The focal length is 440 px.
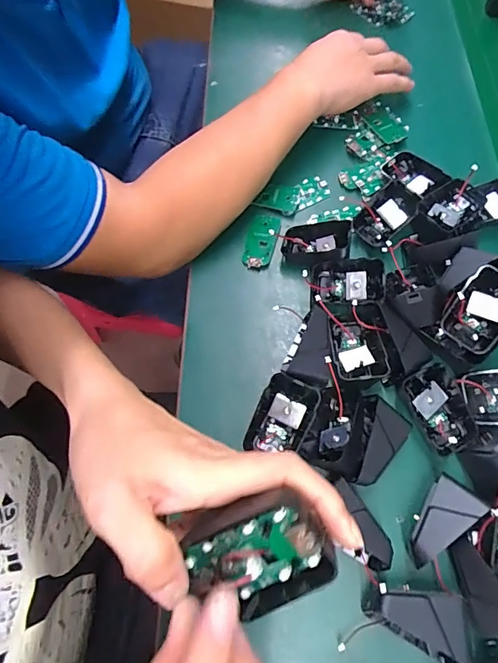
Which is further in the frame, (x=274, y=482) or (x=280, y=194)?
(x=280, y=194)

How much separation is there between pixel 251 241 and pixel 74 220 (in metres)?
0.177

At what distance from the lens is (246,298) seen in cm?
43.9

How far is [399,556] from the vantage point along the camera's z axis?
0.356 m

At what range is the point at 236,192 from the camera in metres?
0.415

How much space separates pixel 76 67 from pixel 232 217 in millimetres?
207

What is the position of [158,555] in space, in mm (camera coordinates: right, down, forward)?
(-35, 87, 192)

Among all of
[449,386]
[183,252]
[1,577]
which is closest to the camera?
[1,577]

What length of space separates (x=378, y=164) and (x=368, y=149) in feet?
0.079

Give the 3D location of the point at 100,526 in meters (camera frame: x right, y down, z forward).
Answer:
(-0.059, 0.076, 0.194)

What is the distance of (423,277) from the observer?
0.415 metres

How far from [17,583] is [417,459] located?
0.955 feet

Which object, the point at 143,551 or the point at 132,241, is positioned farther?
the point at 132,241

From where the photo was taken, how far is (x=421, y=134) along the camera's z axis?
1.710 ft

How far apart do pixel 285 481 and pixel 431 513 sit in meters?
0.192

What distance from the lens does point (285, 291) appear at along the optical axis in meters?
0.441

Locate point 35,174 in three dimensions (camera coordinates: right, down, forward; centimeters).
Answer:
(-15.7, -11.8, 32.4)

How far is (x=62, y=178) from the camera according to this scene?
33.4cm

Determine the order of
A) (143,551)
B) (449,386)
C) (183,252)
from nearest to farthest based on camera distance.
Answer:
(143,551) < (449,386) < (183,252)

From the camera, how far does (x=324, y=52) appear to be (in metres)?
0.446

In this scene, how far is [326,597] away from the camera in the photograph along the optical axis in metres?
0.352

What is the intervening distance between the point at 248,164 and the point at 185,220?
0.084 metres

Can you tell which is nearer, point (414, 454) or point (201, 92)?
point (414, 454)
